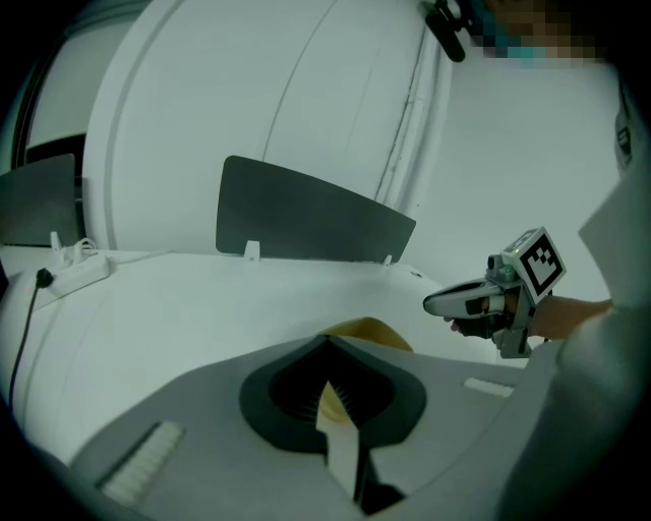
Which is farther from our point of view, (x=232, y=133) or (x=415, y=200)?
(x=415, y=200)

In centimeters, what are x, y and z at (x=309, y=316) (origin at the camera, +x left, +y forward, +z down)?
(3.0, 28.5, 11.0)

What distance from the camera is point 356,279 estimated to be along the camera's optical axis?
0.49 metres

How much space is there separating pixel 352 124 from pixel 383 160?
22.0 cm

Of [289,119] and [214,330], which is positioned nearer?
[214,330]

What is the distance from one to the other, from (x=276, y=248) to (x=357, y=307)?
0.886 feet

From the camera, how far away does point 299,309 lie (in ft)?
0.96

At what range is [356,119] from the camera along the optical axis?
45.1 cm

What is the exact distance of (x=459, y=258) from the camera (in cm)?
66.6

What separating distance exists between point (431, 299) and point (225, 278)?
38.3 centimetres

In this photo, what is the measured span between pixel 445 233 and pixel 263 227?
879mm

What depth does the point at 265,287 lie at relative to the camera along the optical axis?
32.0 centimetres

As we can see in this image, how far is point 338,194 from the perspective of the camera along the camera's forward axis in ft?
1.40

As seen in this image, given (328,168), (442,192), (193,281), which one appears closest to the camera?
(193,281)

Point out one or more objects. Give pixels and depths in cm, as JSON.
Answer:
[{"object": "container", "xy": [368, 331], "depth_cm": 25.7}, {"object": "dark panel", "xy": [306, 219], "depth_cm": 42.1}]

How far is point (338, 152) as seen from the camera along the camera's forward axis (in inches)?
19.19

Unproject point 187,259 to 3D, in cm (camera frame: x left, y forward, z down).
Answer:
(33.3, 29.8, 0.0)

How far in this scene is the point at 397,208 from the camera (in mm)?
750
